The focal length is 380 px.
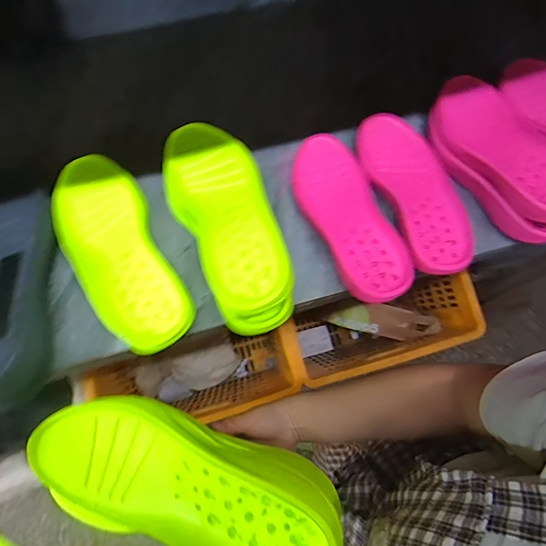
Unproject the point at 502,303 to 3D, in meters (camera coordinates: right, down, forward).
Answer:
(0.893, 0.119, 1.477)

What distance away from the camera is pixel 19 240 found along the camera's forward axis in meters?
0.470

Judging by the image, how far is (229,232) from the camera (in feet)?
1.440

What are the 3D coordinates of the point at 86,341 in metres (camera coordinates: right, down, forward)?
(-0.231, 0.084, 0.469)

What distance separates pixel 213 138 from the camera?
0.493 meters

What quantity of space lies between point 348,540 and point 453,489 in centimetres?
21.1

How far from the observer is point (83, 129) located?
0.572 meters

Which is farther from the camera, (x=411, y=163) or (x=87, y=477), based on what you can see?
(x=411, y=163)

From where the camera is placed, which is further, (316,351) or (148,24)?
(316,351)

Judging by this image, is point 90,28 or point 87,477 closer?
point 87,477

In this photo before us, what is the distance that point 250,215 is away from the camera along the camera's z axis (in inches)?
17.33

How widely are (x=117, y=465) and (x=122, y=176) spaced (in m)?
0.350

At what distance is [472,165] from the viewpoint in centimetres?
49.6

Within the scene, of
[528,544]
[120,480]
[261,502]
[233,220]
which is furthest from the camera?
[233,220]

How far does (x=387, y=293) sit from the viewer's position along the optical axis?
43.9 cm

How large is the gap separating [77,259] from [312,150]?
32.5cm

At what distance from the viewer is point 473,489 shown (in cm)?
23.7

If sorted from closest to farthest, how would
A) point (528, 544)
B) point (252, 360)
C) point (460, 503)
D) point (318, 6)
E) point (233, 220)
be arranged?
1. point (528, 544)
2. point (460, 503)
3. point (233, 220)
4. point (318, 6)
5. point (252, 360)

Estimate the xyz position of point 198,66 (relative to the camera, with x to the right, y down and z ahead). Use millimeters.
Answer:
(-117, -324, 593)

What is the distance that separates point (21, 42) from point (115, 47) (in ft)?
0.449

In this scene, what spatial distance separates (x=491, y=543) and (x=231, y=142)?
458 mm

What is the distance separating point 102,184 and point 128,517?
1.257 feet

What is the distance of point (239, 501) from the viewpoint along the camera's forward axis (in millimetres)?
309
